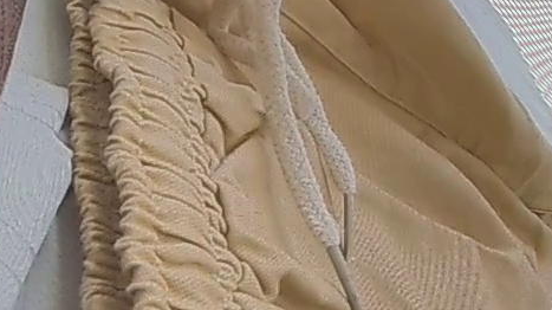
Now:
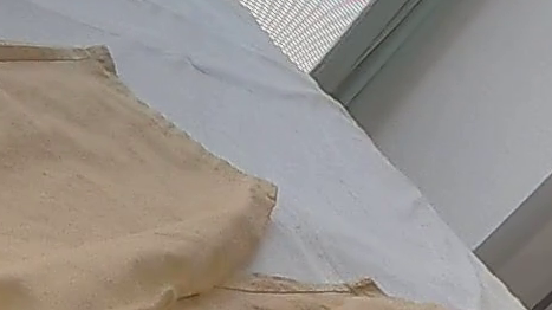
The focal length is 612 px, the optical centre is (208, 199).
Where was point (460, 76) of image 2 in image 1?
out of view
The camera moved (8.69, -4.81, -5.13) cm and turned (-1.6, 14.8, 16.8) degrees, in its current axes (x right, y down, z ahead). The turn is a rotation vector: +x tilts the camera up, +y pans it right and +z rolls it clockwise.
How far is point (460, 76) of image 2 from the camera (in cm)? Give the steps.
Same point in image 1: out of view, so can't triangulate
Depth by eye ≈ 208.7 cm
